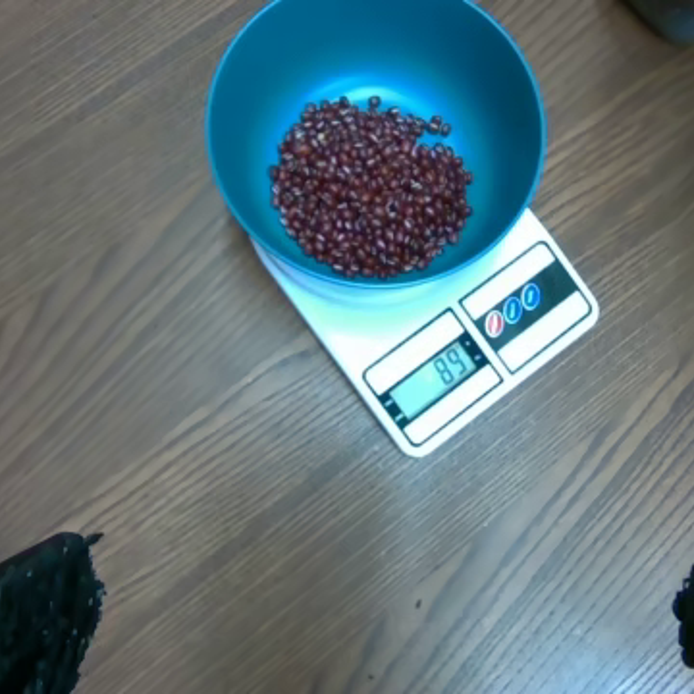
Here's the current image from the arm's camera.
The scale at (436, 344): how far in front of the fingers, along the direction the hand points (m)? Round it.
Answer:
0.27 m
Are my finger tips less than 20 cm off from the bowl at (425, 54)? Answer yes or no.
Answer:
no
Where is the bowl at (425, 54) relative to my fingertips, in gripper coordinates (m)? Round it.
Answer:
right: 0.01 m / up: 0.07 m / forward: 0.32 m
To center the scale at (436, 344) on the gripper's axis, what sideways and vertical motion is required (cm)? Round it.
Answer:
right: 2 cm / down: 9 cm
